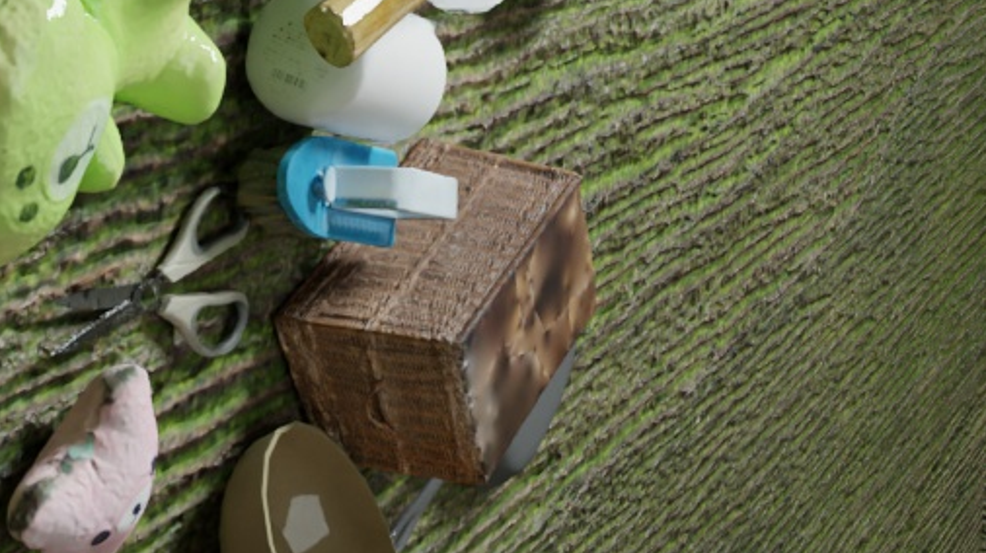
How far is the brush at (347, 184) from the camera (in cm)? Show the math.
Edges: (239, 169), (457, 216)
True size across the line of sight ≈ 12.0 cm
Size in the image = sqrt((457 - 239)^2 + (216 - 169)^2) = 223 px
Focal length ≈ 1790 px
Depth = focal length * true size / size in the image = 1790 * 12.0 / 223 = 96.3 cm
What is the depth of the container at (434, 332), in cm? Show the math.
Edges: (526, 162), (355, 462)
True size across the line of sight ≈ 20.5 cm
Size in the image = sqrt((526 - 355)^2 + (462 - 162)^2) = 345 px
Depth = focal length * true size / size in the image = 1790 * 20.5 / 345 = 106.4 cm
